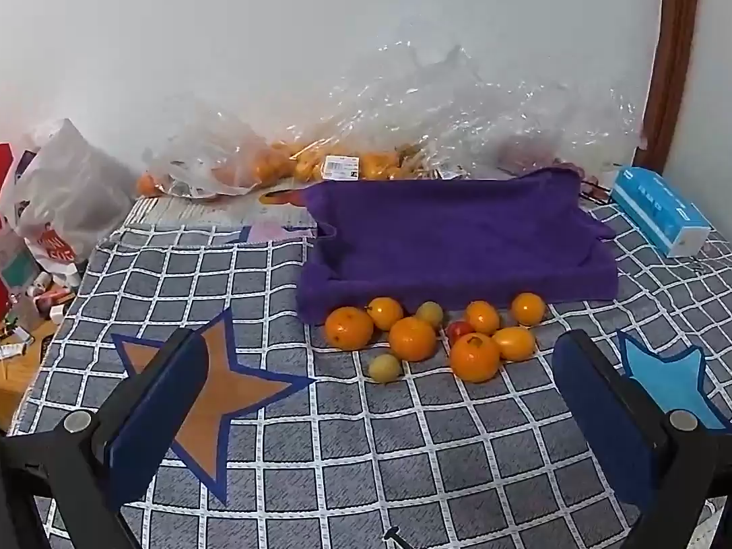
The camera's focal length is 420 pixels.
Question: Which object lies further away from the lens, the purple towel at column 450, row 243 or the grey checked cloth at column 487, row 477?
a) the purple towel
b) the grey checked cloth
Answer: a)

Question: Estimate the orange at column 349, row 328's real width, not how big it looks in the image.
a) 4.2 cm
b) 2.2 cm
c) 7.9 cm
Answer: a)

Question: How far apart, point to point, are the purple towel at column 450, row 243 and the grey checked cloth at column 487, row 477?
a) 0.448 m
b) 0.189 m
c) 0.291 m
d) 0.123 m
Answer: c)

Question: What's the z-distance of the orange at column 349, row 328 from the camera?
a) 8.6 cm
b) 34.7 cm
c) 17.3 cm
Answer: b)

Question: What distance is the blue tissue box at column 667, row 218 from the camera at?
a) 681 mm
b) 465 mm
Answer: b)

